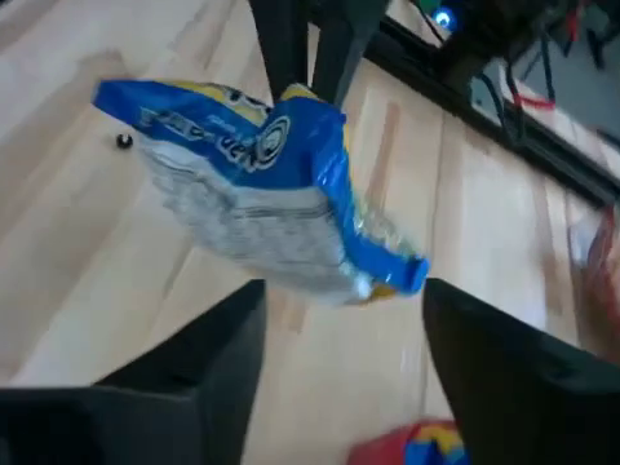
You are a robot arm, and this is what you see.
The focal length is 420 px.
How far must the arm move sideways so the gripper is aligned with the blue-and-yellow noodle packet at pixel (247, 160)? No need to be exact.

Left by 32 mm.

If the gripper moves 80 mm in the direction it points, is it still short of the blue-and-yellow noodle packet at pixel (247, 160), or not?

No.

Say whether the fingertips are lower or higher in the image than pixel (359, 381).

Higher.

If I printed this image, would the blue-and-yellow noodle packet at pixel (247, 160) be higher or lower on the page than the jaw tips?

Higher.

